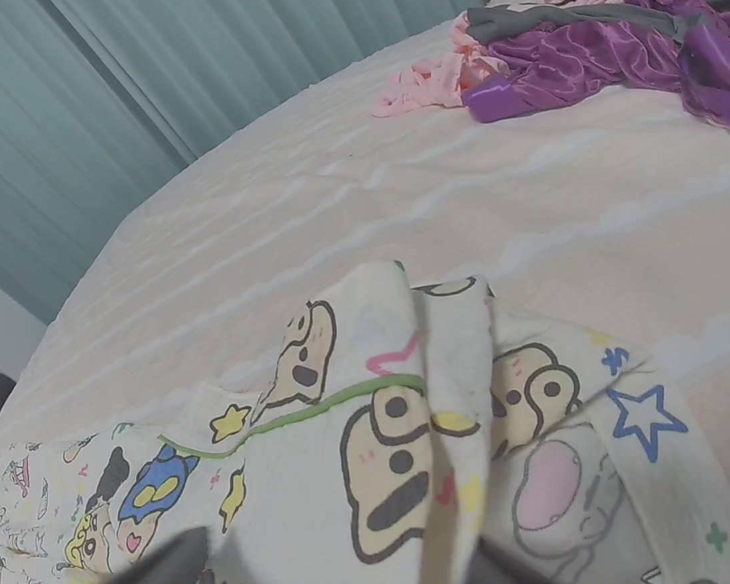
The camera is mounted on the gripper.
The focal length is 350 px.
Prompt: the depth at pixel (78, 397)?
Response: From the viewpoint of this photo, pixel (78, 397) is 28.8 cm away.

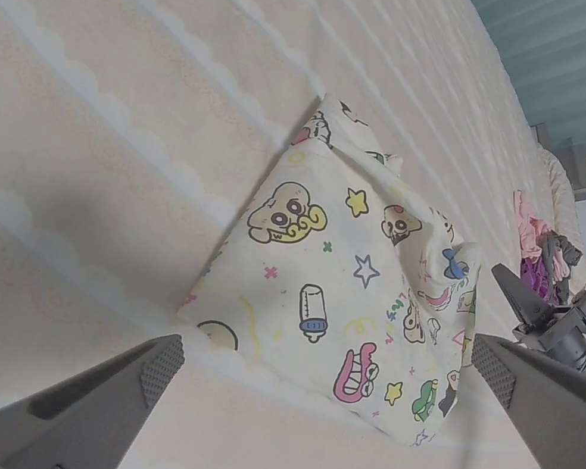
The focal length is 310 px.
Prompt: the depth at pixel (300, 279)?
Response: From the viewpoint of this photo, pixel (300, 279) is 18.8 cm away.

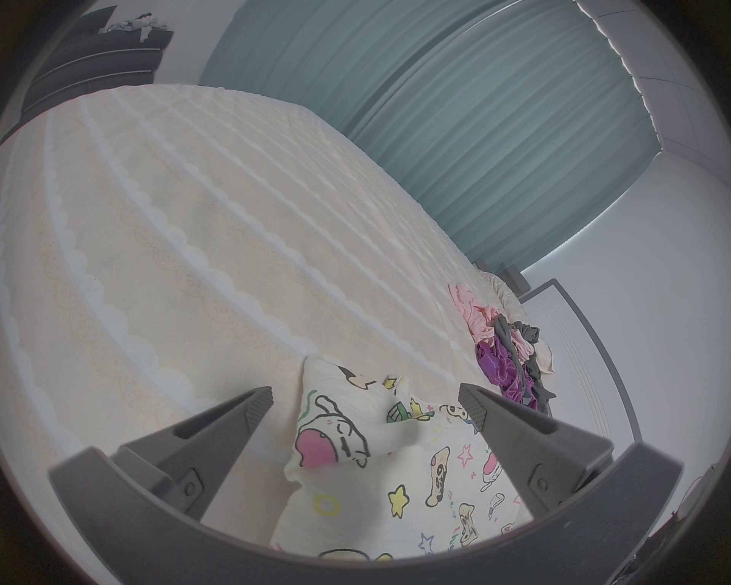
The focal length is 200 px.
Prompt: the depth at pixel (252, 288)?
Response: From the viewpoint of this photo, pixel (252, 288) is 14.9 cm away.

